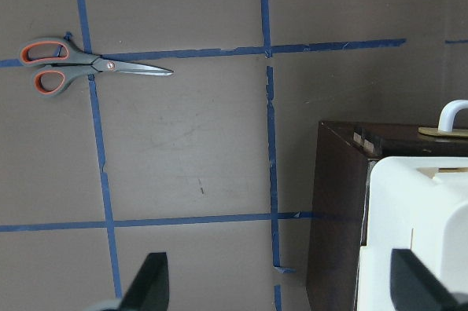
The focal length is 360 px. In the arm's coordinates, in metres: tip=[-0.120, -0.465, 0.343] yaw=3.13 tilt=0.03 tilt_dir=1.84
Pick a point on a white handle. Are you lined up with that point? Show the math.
White handle: at (449, 111)
Where the gripper would land: (257, 136)
Offset right in the picture ≈ 0.175 m
Offset up in the picture ≈ 0.045 m
Picture right, in the arm's axes = (cos(yaw), sin(yaw)) = (cos(3.13), sin(3.13)) = (-1.000, 0.012)
Picture up, in the arm's axes = (-sin(yaw), cos(yaw)) = (-0.012, -1.000)
Move = offset right × picture right + offset up × picture up = 0.175 × (-1.000, 0.012) + 0.045 × (-0.012, -1.000) = (-0.176, -0.043) m
New position = tip + move = (-0.120, -0.465) + (-0.176, -0.043) = (-0.296, -0.508) m
Length of the move = √((-0.176)² + (-0.043)²) = 0.181 m
Lined up (within 0.02 m)? 0.181 ≥ 0.02, so no
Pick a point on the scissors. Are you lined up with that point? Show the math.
Scissors: at (65, 62)
Where the gripper would land: (257, 136)
Offset right in the picture ≈ -0.251 m
Offset up in the picture ≈ 0.107 m
Picture right, in the arm's axes = (cos(yaw), sin(yaw)) = (cos(3.13), sin(3.13)) = (-1.000, 0.012)
Picture up, in the arm's axes = (-sin(yaw), cos(yaw)) = (-0.012, -1.000)
Move = offset right × picture right + offset up × picture up = -0.251 × (-1.000, 0.012) + 0.107 × (-0.012, -1.000) = (0.250, -0.110) m
New position = tip + move = (-0.120, -0.465) + (0.250, -0.110) = (0.130, -0.575) m
Length of the move = √(0.250² + (-0.110)²) = 0.273 m
Lined up (within 0.02 m)? 0.273 ≥ 0.02, so no
